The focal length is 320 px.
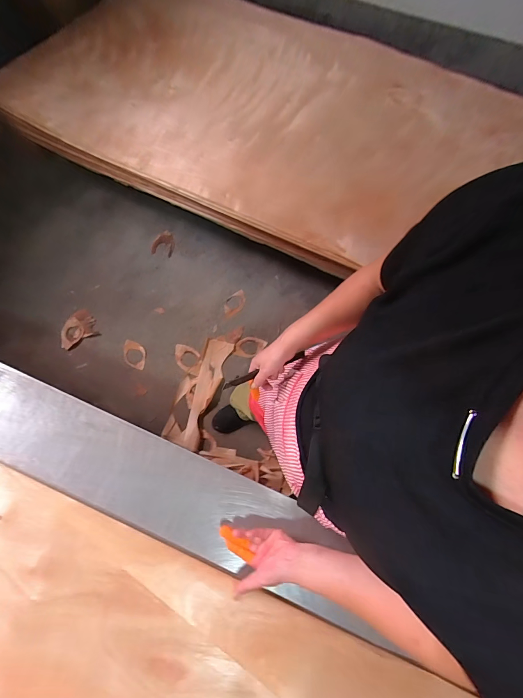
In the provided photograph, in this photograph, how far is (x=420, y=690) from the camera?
18.67 inches

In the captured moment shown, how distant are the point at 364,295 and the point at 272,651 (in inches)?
21.97

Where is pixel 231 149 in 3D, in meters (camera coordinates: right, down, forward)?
(-0.126, -0.840, 1.350)

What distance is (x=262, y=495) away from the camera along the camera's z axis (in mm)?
616

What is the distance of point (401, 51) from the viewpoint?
1460 millimetres

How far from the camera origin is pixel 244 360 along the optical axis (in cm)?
148.5

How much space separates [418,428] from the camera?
0.253 m

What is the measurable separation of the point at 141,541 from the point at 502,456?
0.559 metres

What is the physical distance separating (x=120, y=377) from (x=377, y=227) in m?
1.266

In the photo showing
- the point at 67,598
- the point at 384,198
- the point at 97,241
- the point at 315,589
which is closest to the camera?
the point at 315,589

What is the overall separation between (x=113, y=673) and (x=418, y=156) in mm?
1706

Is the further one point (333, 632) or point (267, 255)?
point (267, 255)

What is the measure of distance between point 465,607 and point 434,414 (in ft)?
0.422

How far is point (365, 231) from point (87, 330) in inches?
53.05

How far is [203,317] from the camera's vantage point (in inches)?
61.37

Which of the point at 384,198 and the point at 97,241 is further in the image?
the point at 97,241

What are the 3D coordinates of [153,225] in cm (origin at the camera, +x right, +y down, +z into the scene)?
(-61.8, -70.3, 182.7)

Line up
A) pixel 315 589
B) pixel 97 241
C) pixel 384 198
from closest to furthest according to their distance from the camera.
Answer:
pixel 315 589 < pixel 384 198 < pixel 97 241

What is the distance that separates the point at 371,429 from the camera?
0.291 metres

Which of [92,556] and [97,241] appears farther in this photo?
[97,241]

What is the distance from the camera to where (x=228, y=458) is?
1.314 meters

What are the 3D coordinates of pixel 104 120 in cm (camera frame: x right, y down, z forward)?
(-68.1, -98.9, 138.3)

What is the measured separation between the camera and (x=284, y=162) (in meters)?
1.255
